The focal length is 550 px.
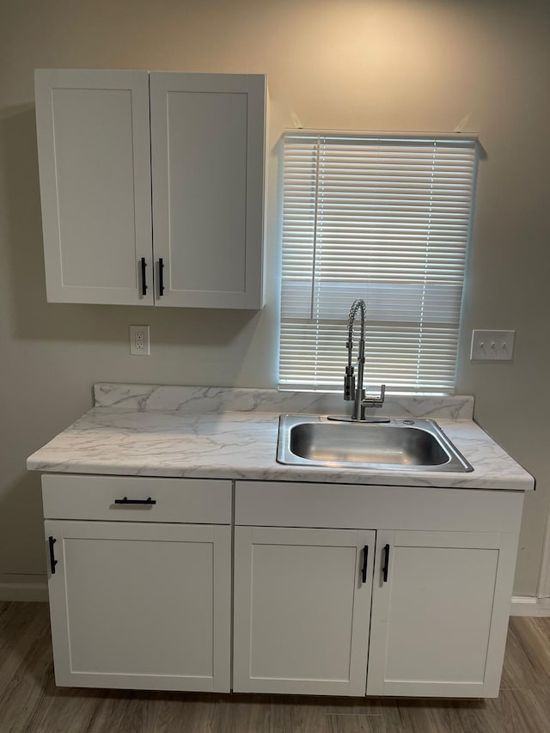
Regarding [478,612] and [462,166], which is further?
[462,166]

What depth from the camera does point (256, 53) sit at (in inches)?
78.6

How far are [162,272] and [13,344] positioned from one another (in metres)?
0.80

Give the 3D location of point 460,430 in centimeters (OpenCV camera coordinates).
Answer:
(71, 24, 211)

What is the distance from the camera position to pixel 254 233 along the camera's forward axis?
184cm

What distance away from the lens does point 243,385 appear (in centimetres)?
225

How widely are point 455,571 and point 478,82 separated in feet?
5.66

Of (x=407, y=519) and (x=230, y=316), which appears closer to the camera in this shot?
(x=407, y=519)

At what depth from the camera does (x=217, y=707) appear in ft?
6.18

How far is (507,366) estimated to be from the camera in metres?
2.22

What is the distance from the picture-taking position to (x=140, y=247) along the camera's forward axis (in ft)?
6.10

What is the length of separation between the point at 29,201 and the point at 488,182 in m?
1.76

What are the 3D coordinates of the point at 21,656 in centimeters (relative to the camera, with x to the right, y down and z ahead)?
(-97, 111, 210)

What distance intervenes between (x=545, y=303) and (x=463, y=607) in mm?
1196

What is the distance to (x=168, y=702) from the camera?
6.25ft

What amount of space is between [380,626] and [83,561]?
97 centimetres

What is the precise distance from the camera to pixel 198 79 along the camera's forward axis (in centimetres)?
174

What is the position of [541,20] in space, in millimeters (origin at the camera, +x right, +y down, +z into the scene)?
(959, -1245, 1968)

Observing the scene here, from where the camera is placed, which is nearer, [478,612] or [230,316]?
[478,612]

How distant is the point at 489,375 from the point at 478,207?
2.18 feet

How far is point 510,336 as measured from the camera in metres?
2.19
